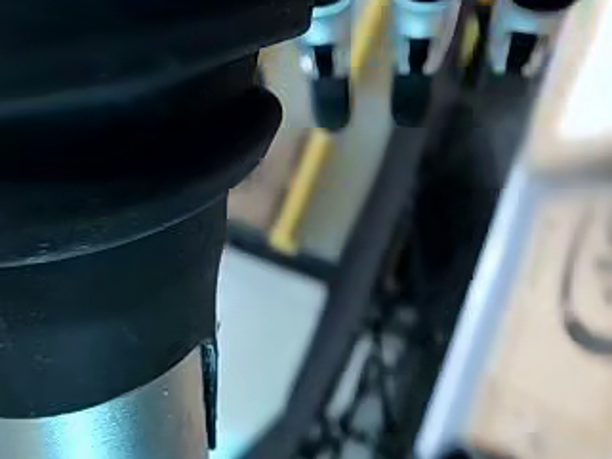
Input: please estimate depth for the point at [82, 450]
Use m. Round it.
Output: 0.07 m
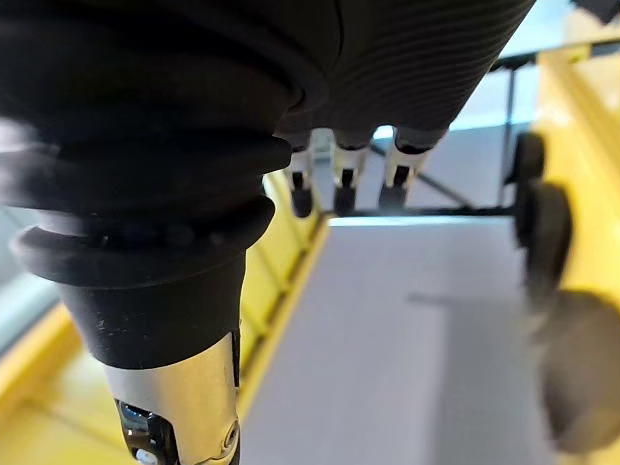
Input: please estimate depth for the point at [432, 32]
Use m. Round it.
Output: 0.06 m
